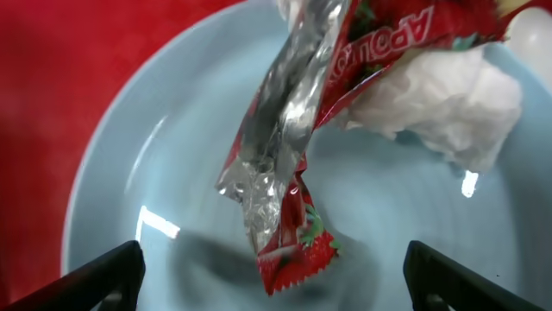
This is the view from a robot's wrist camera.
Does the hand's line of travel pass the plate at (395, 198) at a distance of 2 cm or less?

No.

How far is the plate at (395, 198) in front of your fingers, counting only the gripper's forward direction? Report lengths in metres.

0.025

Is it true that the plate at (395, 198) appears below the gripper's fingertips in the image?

No.

